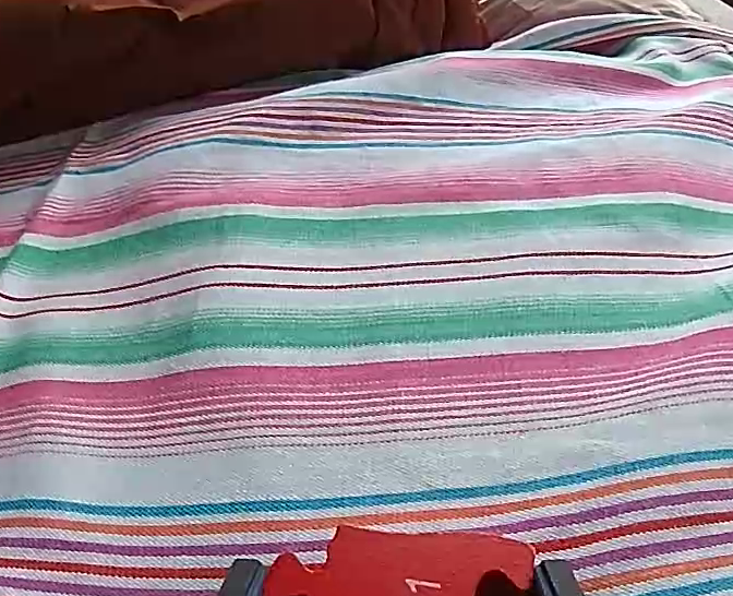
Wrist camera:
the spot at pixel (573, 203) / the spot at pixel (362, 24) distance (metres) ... 0.157
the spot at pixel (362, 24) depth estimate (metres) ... 0.310
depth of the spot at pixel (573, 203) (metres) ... 0.215
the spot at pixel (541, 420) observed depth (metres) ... 0.149
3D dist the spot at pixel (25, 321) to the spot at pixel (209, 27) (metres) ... 0.164
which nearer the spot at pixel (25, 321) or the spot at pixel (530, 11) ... spot at pixel (25, 321)
